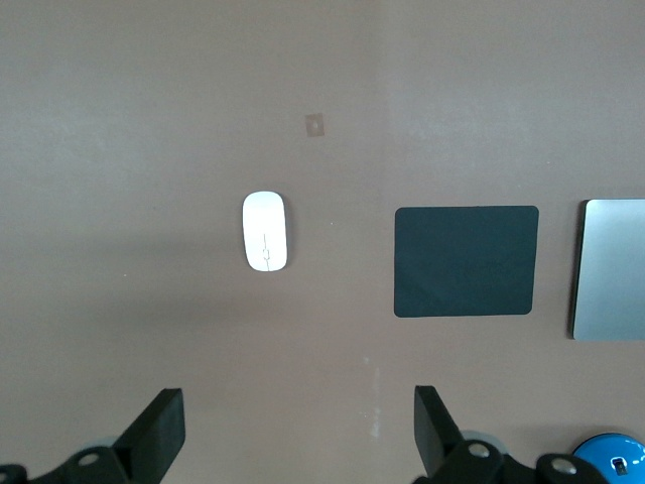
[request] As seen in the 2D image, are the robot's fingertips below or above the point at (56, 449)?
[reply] The robot's fingertips appear above the point at (56, 449) in the 2D image.
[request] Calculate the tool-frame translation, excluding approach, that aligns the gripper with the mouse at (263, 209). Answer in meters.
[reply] It's 0.076 meters left and 0.080 meters up.
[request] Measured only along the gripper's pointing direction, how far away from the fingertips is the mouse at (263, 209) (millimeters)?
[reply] 382 millimeters.
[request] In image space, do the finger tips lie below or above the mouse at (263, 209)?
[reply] The finger tips appear below the mouse at (263, 209) in the camera image.
